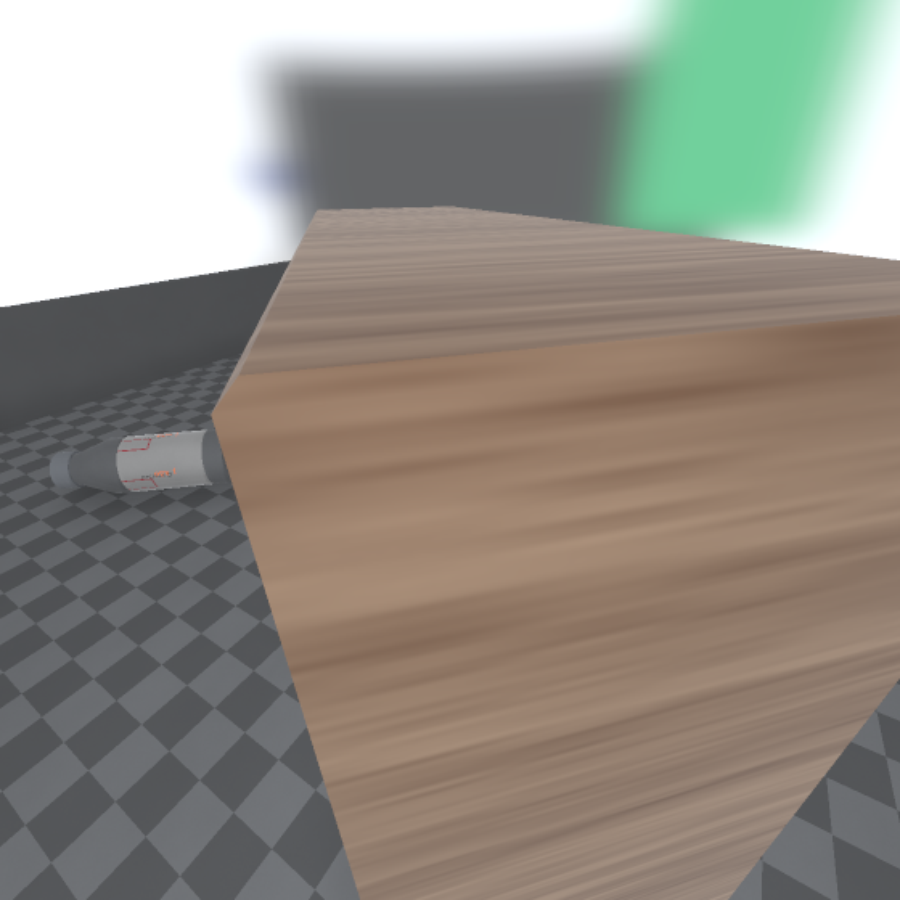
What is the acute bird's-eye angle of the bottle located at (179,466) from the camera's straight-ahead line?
Roughly 81 deg.

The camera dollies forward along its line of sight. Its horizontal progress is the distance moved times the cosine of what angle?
Roughly 30 deg.

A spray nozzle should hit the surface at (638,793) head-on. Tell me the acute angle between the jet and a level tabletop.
Roughly 0 deg.

